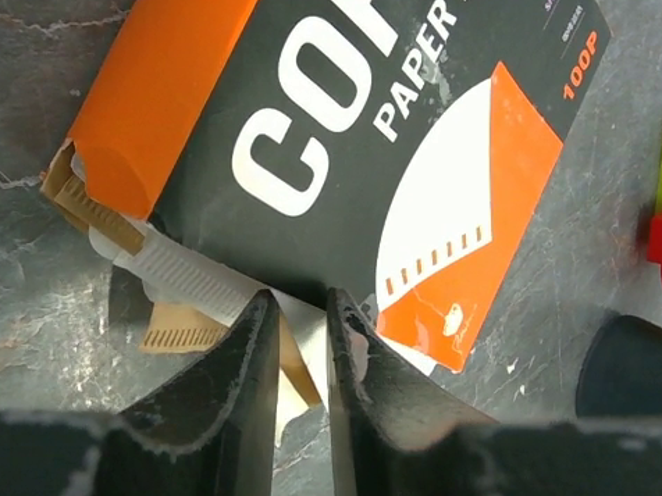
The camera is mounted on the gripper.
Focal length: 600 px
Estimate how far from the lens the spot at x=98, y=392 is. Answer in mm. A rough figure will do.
Roughly 172 millimetres
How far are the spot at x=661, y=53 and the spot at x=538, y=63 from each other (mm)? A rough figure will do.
Roughly 258 millimetres
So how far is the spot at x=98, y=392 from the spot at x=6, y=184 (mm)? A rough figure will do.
Roughly 65 millimetres
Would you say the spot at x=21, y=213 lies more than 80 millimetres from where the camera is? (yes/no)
Yes
